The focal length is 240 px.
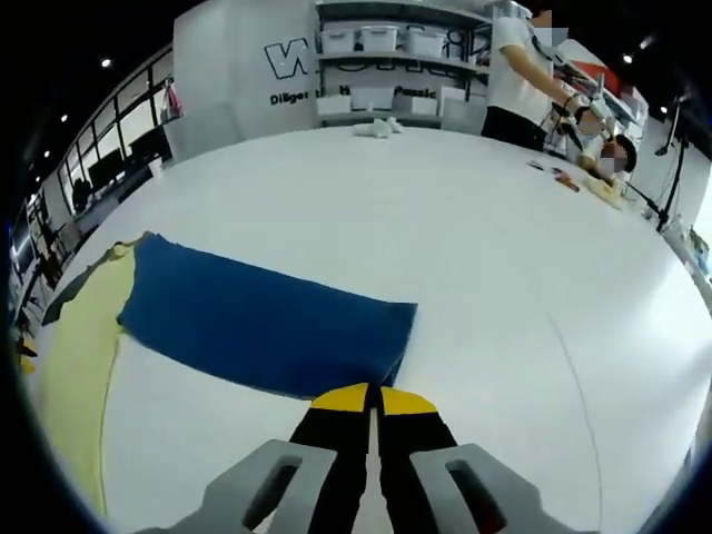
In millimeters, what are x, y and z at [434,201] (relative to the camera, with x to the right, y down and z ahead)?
(91, -107, 305)

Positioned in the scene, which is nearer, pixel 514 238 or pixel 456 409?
pixel 456 409

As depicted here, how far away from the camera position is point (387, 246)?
9.23 inches

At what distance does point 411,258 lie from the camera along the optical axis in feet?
0.727

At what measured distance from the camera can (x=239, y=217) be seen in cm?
28.9

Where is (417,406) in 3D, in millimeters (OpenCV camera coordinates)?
(20, 52, 84)

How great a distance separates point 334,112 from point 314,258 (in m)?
1.881

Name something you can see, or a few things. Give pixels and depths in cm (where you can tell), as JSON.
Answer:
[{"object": "person", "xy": [524, 79]}, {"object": "white cloth", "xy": [376, 128], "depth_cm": 58.7}, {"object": "blue sleeve", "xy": [257, 316], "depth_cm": 17.1}]

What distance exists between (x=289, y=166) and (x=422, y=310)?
1.371 ft

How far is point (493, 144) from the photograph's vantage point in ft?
2.310

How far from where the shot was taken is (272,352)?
5.92 inches

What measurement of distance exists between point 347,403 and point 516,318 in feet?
0.516

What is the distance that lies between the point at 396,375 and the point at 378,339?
1.09 inches

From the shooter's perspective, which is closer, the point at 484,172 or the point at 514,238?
the point at 514,238

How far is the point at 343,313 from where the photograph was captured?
0.573ft

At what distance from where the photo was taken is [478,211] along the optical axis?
0.292m

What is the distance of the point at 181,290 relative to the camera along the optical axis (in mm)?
189

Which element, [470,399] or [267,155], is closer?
[470,399]
